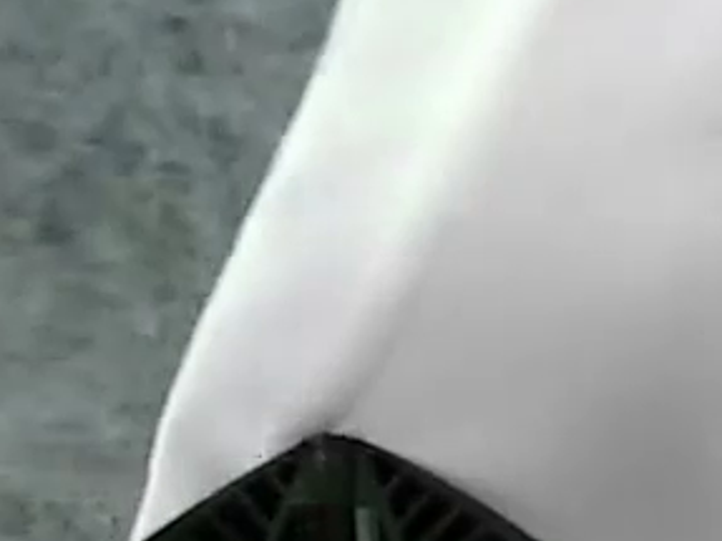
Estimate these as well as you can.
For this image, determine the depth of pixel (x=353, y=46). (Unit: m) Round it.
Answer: 0.11 m
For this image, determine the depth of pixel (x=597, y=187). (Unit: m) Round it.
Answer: 0.11 m
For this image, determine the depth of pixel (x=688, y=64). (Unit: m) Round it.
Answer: 0.11 m
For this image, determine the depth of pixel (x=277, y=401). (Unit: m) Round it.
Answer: 0.12 m
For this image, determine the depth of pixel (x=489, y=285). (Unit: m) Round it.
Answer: 0.12 m
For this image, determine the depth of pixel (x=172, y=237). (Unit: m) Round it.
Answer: 0.12 m
